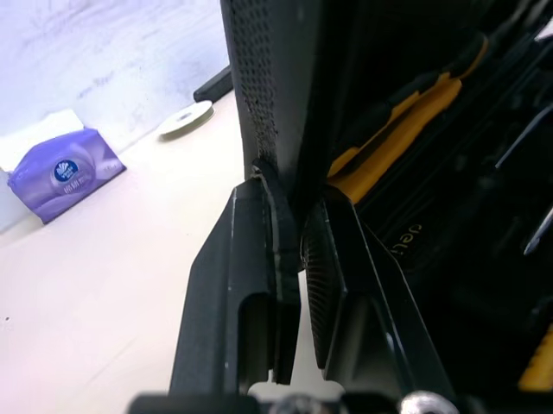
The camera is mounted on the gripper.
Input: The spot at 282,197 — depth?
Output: 7.0cm
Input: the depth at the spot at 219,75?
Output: 60.2cm
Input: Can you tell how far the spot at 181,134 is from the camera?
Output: 60.1cm
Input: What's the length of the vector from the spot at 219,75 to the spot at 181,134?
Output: 12.5cm
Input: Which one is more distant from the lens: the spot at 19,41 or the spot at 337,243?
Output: The spot at 19,41
